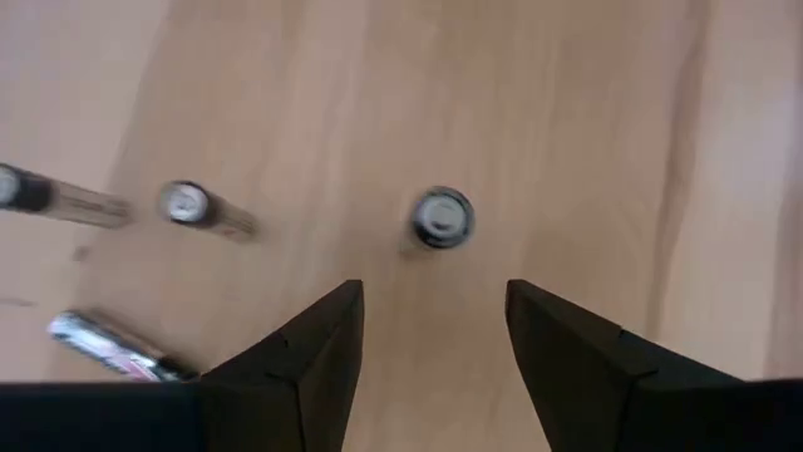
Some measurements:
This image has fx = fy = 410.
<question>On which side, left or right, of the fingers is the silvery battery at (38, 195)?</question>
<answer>left</answer>
